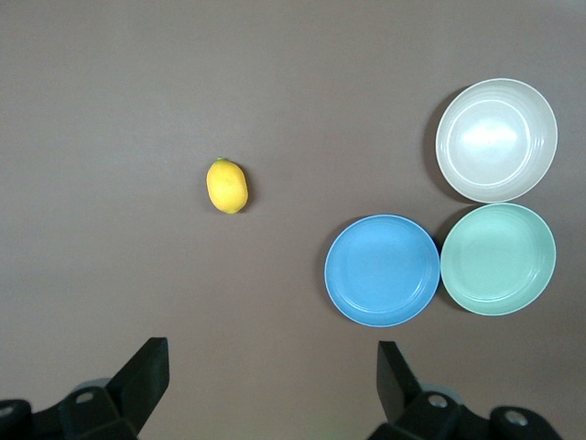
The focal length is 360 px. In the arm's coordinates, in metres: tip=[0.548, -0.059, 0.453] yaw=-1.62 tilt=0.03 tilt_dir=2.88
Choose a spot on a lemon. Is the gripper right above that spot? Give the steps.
Lemon: at (226, 182)
Where the gripper would land: (292, 228)
Error right in the picture: about -0.099 m
Error up in the picture: about 0.081 m
Picture right, in the arm's axes = (cos(yaw), sin(yaw)) = (cos(-1.62), sin(-1.62)) = (-0.049, -0.999)
Picture up, in the arm's axes = (-sin(yaw), cos(yaw)) = (0.999, -0.049)
Move = error right * picture right + error up * picture up = -0.099 * (-0.049, -0.999) + 0.081 * (0.999, -0.049) = (0.086, 0.095) m
Goal = tip + move = (0.548, -0.059) + (0.086, 0.095) = (0.634, 0.036) m
Length of the move = sqrt(0.086^2 + 0.095^2) = 0.128 m
Lined up (within 0.02 m)? 0.128 >= 0.02, so no
